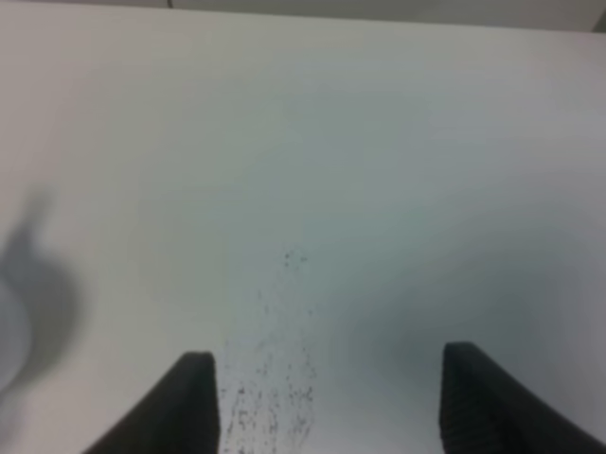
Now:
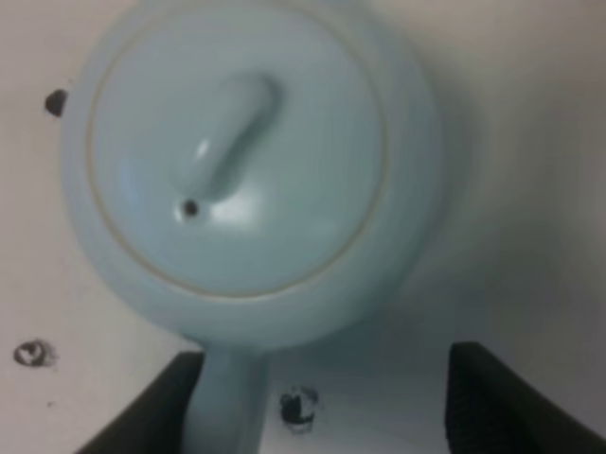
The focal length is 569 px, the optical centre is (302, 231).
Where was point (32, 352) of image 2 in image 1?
out of view
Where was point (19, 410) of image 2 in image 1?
out of view
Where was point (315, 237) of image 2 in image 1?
out of view
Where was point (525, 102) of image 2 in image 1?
[114, 291]
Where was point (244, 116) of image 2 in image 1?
out of view
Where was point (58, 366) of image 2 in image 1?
out of view
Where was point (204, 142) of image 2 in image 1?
out of view
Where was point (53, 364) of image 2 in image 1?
out of view
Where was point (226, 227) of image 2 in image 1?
out of view
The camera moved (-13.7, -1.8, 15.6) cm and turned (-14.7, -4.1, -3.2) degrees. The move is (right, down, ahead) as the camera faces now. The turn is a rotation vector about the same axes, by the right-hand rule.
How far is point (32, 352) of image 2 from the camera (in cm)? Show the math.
In image 1: out of view, so can't triangulate
Depth by eye ≈ 16.5 cm
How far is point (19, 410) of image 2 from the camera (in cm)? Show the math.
In image 1: out of view, so can't triangulate
Depth by eye ≈ 16.4 cm
